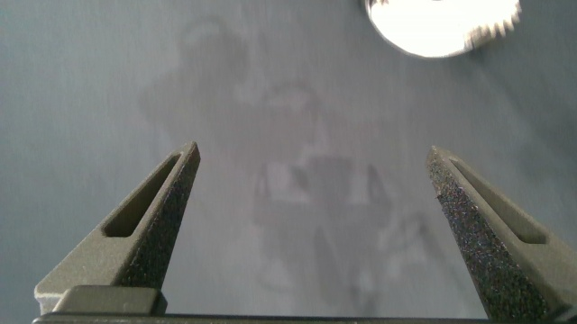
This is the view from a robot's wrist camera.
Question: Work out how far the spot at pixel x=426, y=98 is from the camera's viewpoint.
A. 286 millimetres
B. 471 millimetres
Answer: A

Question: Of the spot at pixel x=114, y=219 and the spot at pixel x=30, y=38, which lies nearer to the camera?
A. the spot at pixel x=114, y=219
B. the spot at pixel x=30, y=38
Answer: A

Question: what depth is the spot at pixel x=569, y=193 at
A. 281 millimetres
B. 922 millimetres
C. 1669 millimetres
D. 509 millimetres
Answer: A

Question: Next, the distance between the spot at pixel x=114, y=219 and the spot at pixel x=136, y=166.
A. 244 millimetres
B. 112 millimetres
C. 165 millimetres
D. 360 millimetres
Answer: A

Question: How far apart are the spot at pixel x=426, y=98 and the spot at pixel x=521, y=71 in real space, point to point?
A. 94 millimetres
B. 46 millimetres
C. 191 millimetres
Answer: A

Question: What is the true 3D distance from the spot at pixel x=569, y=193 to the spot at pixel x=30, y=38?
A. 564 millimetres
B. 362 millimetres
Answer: A

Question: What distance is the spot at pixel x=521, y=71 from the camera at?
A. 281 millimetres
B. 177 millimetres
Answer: A

